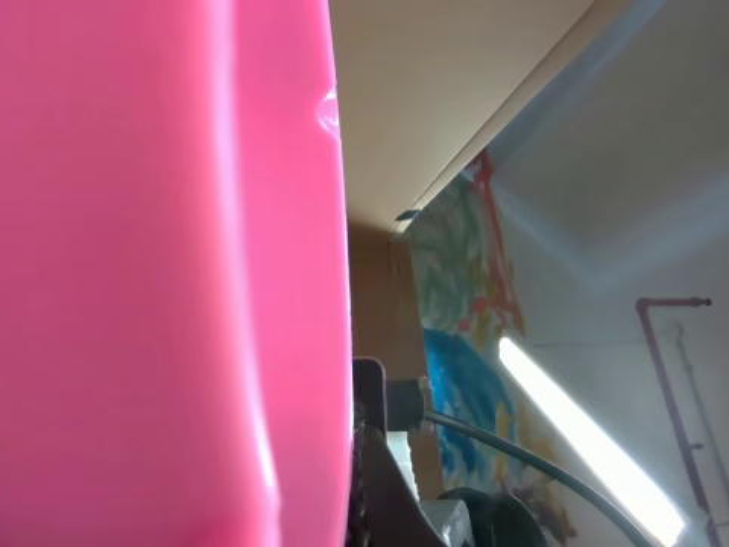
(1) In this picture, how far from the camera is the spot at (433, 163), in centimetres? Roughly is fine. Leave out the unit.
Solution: 85
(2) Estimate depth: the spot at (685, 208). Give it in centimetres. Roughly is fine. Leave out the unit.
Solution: 262
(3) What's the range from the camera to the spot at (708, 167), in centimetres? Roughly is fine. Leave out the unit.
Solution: 249
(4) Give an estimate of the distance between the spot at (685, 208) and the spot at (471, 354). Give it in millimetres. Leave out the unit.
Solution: 1408
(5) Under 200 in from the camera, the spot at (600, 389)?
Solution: yes
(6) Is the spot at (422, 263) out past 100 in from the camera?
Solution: yes
